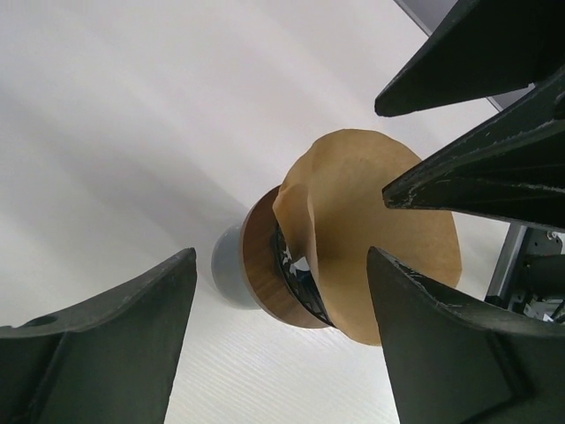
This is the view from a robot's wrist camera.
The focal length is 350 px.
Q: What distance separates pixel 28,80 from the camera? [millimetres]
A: 313 millimetres
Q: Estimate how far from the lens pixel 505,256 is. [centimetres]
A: 50.9 centimetres
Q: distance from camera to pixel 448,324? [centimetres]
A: 7.7 centimetres
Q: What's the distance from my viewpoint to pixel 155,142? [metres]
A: 0.346 metres
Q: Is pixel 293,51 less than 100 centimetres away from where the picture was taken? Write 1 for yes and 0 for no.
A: 1
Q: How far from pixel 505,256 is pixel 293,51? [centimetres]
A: 42.3 centimetres
